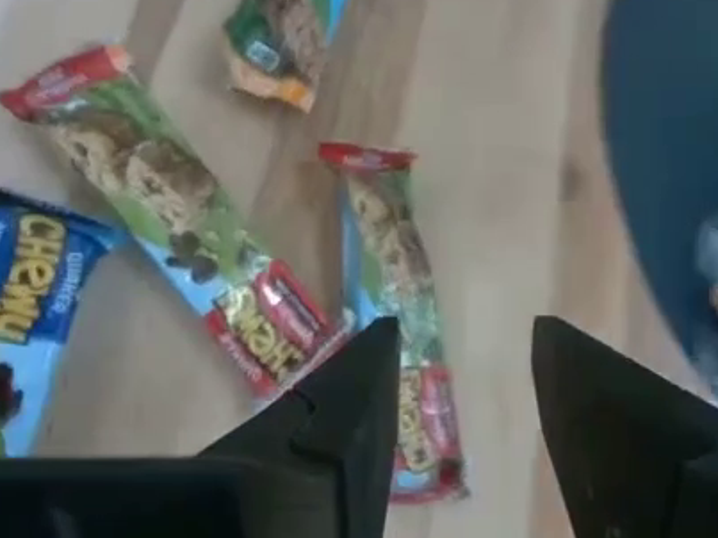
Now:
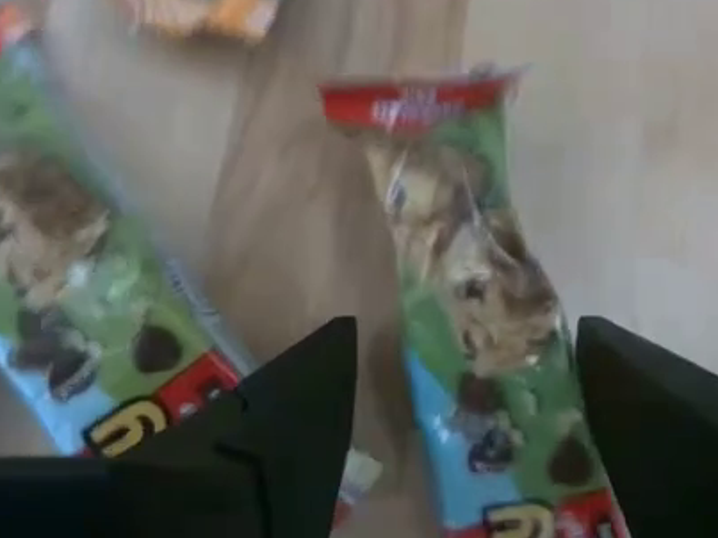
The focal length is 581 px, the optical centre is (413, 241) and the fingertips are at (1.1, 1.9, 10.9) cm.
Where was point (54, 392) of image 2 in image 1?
[194, 280]
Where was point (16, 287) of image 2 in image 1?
[167, 221]
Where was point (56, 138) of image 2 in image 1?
[177, 139]
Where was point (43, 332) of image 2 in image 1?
[184, 246]
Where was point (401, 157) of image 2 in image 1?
[364, 187]
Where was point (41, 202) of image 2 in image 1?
[172, 174]
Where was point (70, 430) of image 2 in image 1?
[204, 299]
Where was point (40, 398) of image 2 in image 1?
[184, 282]
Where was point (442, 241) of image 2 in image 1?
[383, 233]
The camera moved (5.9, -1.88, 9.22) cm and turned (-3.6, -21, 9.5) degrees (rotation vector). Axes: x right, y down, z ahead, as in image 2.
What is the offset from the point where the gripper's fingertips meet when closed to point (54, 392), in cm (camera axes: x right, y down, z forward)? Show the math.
Match in image 1: (194, 280)
Lens distortion: small
With the camera's turn undone = (194, 280) rotated by (3.6, 21, -9.5) degrees = (422, 258)
Disparity in x = 422 − 54 = 368 px
Pixels from centre = 422 − 413 = 9 px
Depth = (focal length × move right − pixels from centre × move ahead) ÷ disparity = (581 × 5.9 − 9 × 9.22) ÷ 368 = (3427.9 − 82.98) ÷ 368 = 3344.92 ÷ 368 = 9.1 cm
Right of the camera = (x − centre x) × depth ÷ focal length = (54 − 413) × 9.1 ÷ 581 = -5.6 cm
Down from the camera = (y − centre y) × depth ÷ focal length = (392 − 241) × 9.1 ÷ 581 = 2.4 cm
From the fingertips = (right, down, depth) − fingertips = (-5.6, 2.4, 9.1) − (1.1, 1.9, 10.9) = (-6.7, 0.5, -1.8) cm
Between the fingers? no
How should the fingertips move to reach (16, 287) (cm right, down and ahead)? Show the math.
Match in image 1: (167, 221)
Lens distortion: small
With the camera's turn undone = (167, 221) rotated by (3.6, 21, -9.5) degrees = (389, 208)
Disparity in x = 389 − 16 = 373 px
Pixels from centre = 389 − 413 = -24 px
Depth = (focal length × move right − pixels from centre × move ahead) ÷ disparity = (581 × 5.9 − (-24) × 9.22) ÷ 373 = (3427.9 − (-221.28)) ÷ 373 = 3649.18 ÷ 373 = 9.8 cm
Right of the camera = (x − centre x) × depth ÷ focal length = (16 − 413) × 9.8 ÷ 581 = -6.7 cm
Down from the camera = (y − centre y) × depth ÷ focal length = (287 − 241) × 9.8 ÷ 581 = 0.8 cm
From the fingertips = (right, down, depth) − fingertips = (-6.7, 0.8, 9.8) − (1.1, 1.9, 10.9) = (-7.8, -1.1, -1.1) cm
Between the fingers? no
